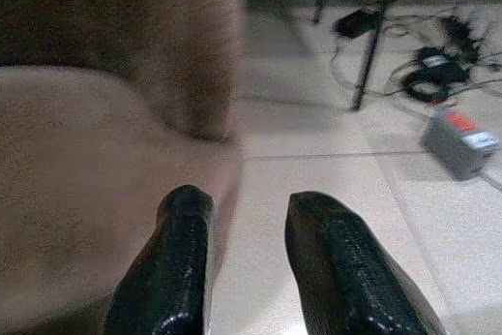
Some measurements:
Nudging the orange tag at pixel (457, 119) so it sits nearer the image's vertical centre line means moving it which way, left or right?
A) right B) left
B
If the camera pans left, does the grey box at pixel (458, 143) leave the frame earlier or later than whatever is at the centre right now?
A) later B) earlier
B
Say the grey box at pixel (458, 143) is blown rightward. Does it drift toward the middle or the edge of the image?
A) the edge B) the middle
A
